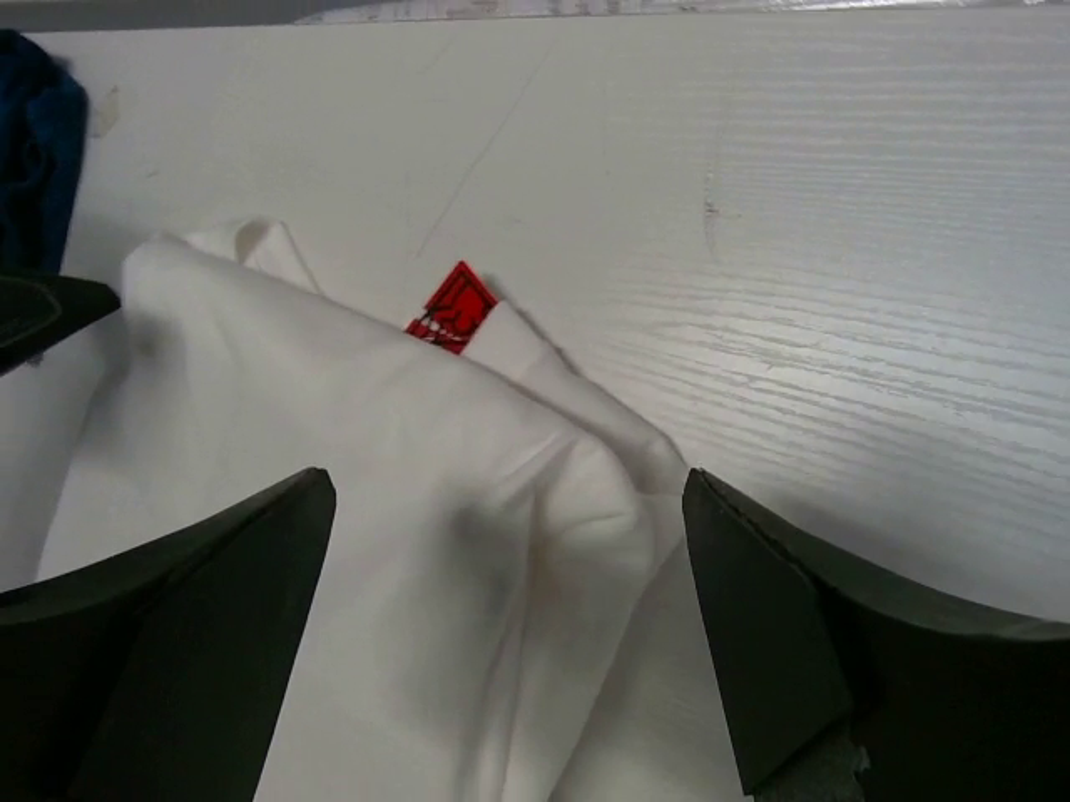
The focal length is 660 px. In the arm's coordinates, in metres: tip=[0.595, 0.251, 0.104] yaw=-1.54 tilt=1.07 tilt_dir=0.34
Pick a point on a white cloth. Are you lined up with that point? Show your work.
White cloth: pixel (507, 525)
Spot straight below the gripper: (580, 483)
Error right in the picture ≈ -0.023 m
Error up in the picture ≈ -0.013 m
Picture right, in the arm's axes = (cos(yaw), sin(yaw)) = (cos(-1.54), sin(-1.54)) = (0.031, -1.000)
Picture up, in the arm's axes = (-sin(yaw), cos(yaw)) = (1.000, 0.031)
Move = error right × picture right + error up × picture up = -0.023 × (0.031, -1.000) + (-0.013) × (1.000, 0.031) = (-0.014, 0.023) m
New position = tip + move = (0.595, 0.251) + (-0.014, 0.023) = (0.581, 0.274) m
Length of the move = √((-0.014)² + 0.023²) = 0.027 m
Lined up (within 0.02 m)? 0.027 ≥ 0.02, so no
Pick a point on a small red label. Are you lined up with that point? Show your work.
Small red label: pixel (455, 313)
Spot straight below the gripper: (580, 483)
Error right in the picture ≈ -0.064 m
Error up in the picture ≈ 0.062 m
Picture right, in the arm's axes = (cos(yaw), sin(yaw)) = (cos(-1.54), sin(-1.54)) = (0.031, -1.000)
Picture up, in the arm's axes = (-sin(yaw), cos(yaw)) = (1.000, 0.031)
Move = error right × picture right + error up × picture up = -0.064 × (0.031, -1.000) + 0.062 × (1.000, 0.031) = (0.060, 0.066) m
New position = tip + move = (0.595, 0.251) + (0.060, 0.066) = (0.655, 0.317) m
Length of the move = √(0.060² + 0.066²) = 0.089 m
Lined up (within 0.02 m)? 0.089 ≥ 0.02, so no
